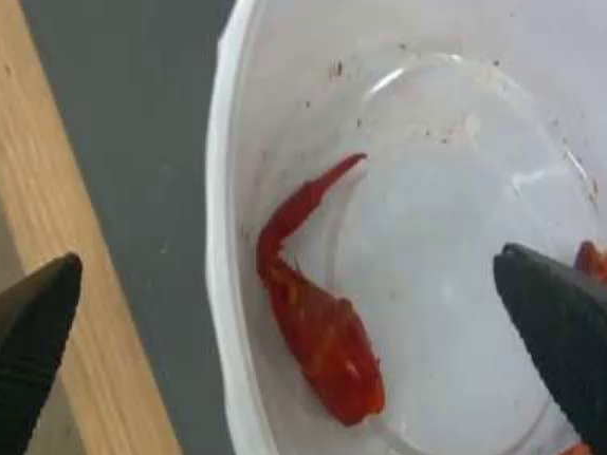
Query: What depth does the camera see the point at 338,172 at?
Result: 230 millimetres
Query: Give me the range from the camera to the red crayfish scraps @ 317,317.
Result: 198 millimetres
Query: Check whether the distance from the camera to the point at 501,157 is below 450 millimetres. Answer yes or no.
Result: yes
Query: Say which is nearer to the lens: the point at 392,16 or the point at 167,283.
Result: the point at 167,283
